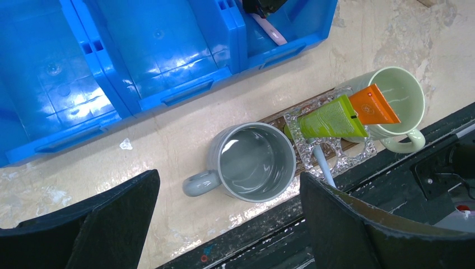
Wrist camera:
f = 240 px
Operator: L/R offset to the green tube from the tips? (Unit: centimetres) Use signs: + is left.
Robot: -10.3
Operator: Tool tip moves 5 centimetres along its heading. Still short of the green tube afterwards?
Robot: yes
